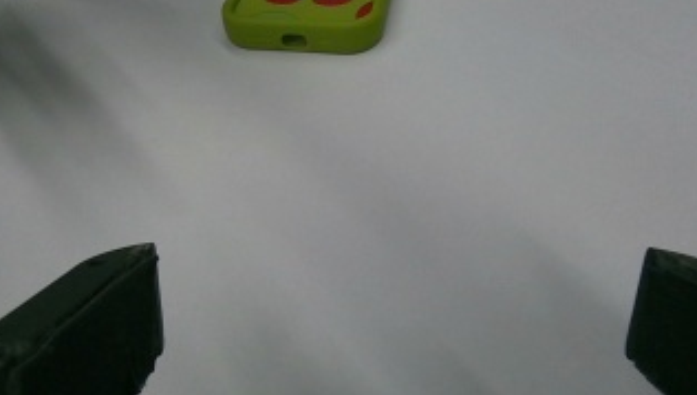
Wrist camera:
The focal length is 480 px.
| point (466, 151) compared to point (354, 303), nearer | point (354, 303) |
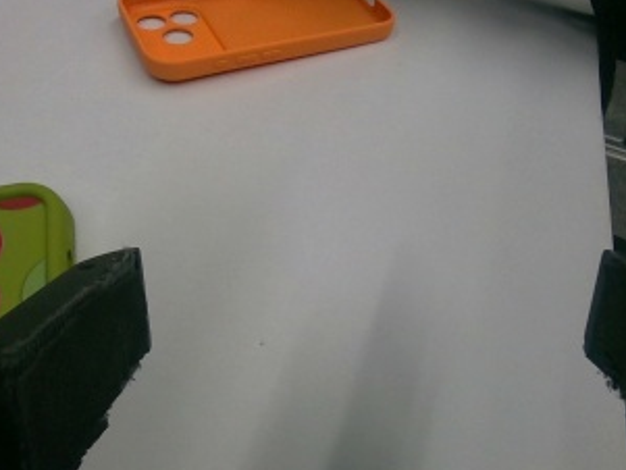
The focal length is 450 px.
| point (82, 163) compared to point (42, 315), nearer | point (42, 315) |
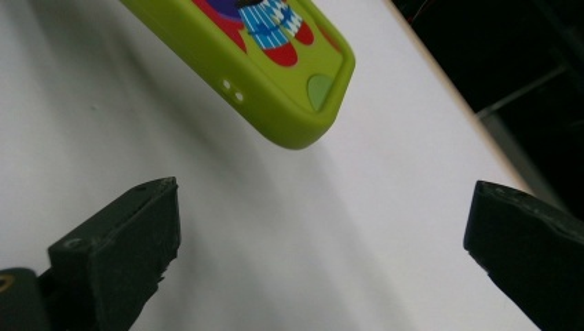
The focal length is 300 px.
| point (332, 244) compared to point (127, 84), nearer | point (127, 84) |
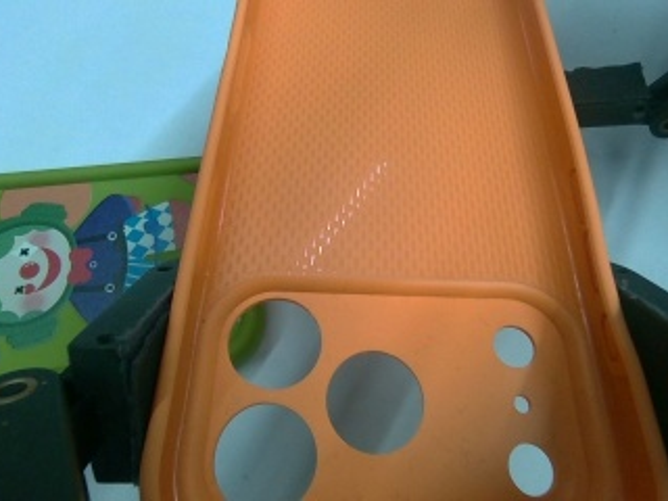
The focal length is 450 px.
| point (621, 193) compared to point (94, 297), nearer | point (94, 297) |
